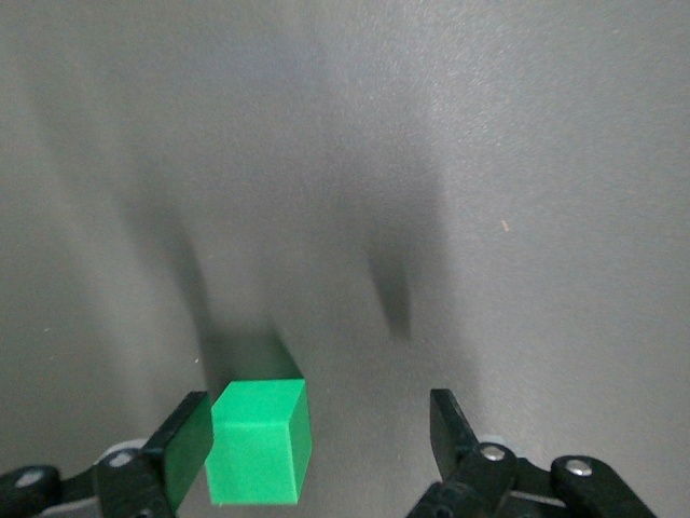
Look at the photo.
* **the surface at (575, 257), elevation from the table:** 0.0 cm
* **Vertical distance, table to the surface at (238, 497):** 3.5 cm
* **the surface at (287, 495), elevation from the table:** 3.5 cm
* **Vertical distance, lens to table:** 16.7 cm
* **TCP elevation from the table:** 1.8 cm
